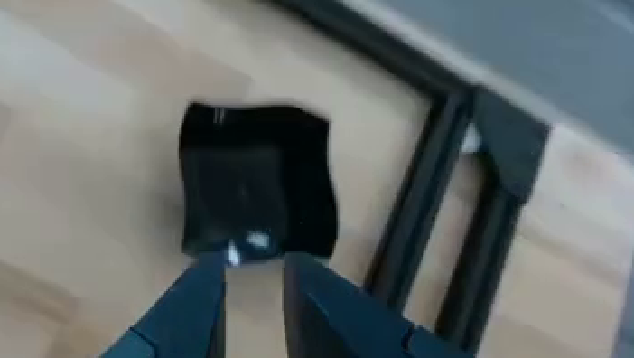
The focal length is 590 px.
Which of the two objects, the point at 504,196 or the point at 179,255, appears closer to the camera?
the point at 179,255

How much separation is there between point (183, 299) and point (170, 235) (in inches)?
9.95

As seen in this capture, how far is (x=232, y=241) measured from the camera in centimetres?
30.8

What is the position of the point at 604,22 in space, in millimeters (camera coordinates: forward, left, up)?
(1697, -741, 410)

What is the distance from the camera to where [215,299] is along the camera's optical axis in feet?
0.275

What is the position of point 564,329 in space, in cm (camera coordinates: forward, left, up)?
(41.8, -16.0, -10.0)

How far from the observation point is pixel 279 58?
377mm

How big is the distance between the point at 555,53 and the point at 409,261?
4.585 ft

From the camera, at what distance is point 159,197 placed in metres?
0.328

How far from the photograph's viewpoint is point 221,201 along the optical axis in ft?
1.019

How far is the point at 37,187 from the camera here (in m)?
0.301

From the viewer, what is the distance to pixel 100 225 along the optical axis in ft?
1.021

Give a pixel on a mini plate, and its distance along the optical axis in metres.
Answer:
(257, 188), 0.318 metres

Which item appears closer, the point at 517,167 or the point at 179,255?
the point at 179,255

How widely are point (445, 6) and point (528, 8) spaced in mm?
247

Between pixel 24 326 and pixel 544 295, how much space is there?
32.6 centimetres

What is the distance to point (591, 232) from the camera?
0.443 metres

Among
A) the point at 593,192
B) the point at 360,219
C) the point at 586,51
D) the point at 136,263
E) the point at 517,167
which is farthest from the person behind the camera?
the point at 586,51
